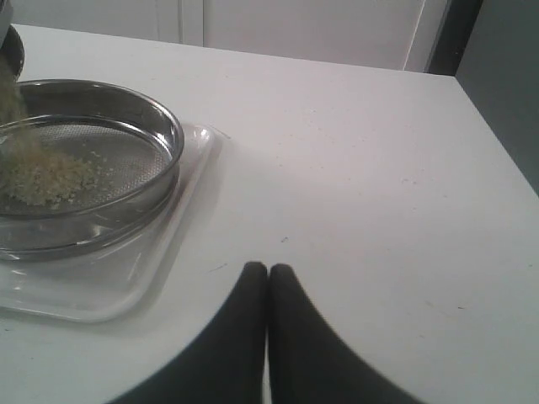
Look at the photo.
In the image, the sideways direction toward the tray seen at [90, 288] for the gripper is left.
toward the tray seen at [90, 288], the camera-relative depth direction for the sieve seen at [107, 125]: closer
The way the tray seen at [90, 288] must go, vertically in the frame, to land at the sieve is up.
